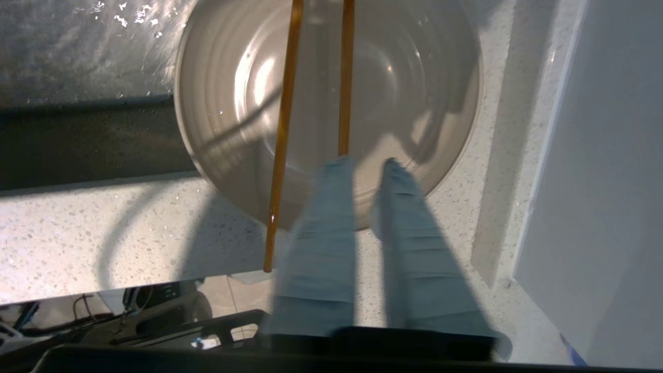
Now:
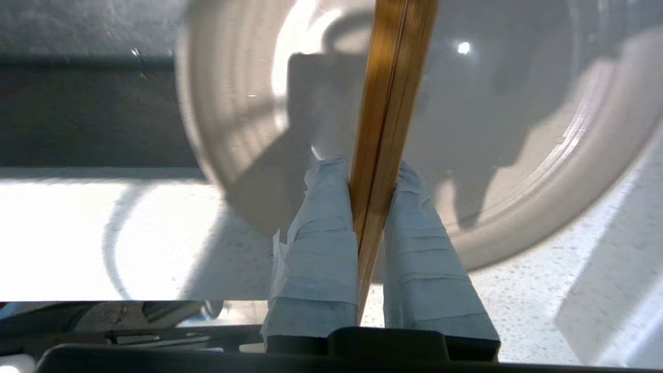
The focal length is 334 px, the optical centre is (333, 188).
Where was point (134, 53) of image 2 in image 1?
[118, 96]
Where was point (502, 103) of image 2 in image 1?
[389, 102]
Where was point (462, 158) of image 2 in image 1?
[370, 142]
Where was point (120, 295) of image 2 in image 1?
[131, 282]
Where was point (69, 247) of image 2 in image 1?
[89, 245]
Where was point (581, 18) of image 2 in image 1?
[423, 45]
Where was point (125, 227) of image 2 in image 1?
[134, 223]
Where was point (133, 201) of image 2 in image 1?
[140, 199]
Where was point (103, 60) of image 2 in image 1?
[91, 105]
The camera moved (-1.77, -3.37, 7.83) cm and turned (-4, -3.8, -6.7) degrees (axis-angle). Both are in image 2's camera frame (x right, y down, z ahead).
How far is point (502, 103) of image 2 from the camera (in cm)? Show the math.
In image 1: (389, 102)
Lens distortion: small
Corrected for the turn = (389, 102) rotated by (4, 3.8, 6.7) degrees = (425, 84)
Parallax in x = 425 - 502 = -77 px
Pixels from centre = 425 - 333 = 92 px
Depth = (focal length · move right - pixels from centre · move ahead) / parallax = (334 · (-1.77) - 92 · 7.83) / (-77) = (-591.18 - 720.36) / (-77) = -1311.54 / (-77) = 17.0 cm
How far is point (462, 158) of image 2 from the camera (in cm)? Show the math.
In image 1: (370, 142)
Lens distortion: small
Corrected for the turn = (370, 142) rotated by (4, 3.8, 6.7) degrees = (400, 123)
Parallax in x = 400 - 462 = -62 px
Pixels from centre = 400 - 333 = 67 px
Depth = (focal length · move right - pixels from centre · move ahead) / parallax = (334 · (-1.77) - 67 · 7.83) / (-62) = (-591.18 - 524.61) / (-62) = -1115.79 / (-62) = 18.0 cm
